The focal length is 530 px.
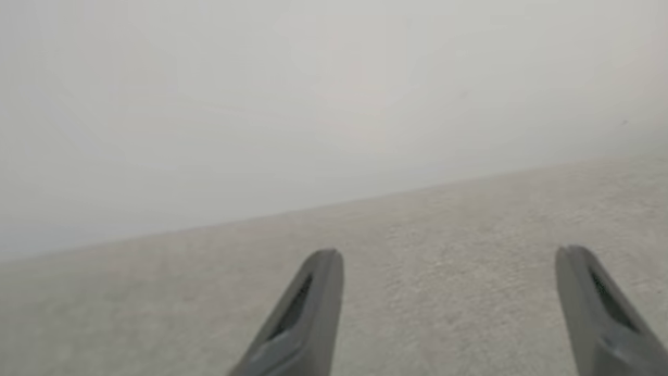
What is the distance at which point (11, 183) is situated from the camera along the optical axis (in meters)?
0.392

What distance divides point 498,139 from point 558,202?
0.239 meters

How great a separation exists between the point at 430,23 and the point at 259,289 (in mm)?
288

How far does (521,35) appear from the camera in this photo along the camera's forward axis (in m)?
0.476

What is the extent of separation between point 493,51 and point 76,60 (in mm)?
322

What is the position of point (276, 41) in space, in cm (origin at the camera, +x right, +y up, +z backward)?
(-4.1, 10.8, -40.9)

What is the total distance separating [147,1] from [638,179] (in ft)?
1.088

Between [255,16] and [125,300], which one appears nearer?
[125,300]

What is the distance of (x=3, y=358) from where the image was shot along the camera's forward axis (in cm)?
22.8

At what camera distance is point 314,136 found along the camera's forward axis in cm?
45.2

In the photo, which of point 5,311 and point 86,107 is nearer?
point 5,311

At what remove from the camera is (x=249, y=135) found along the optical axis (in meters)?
0.434

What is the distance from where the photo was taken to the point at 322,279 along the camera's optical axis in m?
0.096

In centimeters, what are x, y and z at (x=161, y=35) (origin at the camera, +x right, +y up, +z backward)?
(-11.1, 10.1, -38.3)

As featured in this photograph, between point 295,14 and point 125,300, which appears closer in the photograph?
point 125,300

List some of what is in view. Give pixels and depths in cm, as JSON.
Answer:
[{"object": "plain white wall", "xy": [196, 3], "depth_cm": 37.9}]

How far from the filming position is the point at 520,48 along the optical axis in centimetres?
48.2

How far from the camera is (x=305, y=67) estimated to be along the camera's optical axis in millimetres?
425
